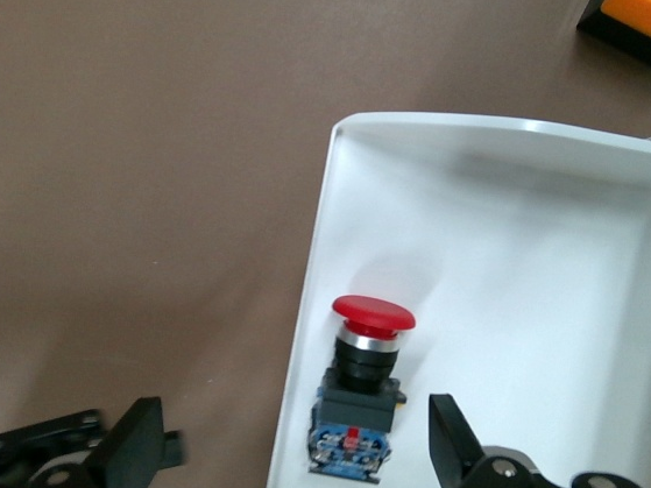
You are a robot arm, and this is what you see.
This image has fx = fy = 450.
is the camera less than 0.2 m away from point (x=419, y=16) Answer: No.
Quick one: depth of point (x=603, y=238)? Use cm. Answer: The camera is 22.1 cm from point (x=603, y=238).
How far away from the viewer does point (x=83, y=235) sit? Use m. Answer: That's 0.374 m.
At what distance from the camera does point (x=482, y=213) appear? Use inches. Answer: Point (x=482, y=213) sits about 8.6 in away.
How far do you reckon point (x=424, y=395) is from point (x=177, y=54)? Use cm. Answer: ~31.9 cm
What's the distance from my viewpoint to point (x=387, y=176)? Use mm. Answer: Estimated at 215 mm.
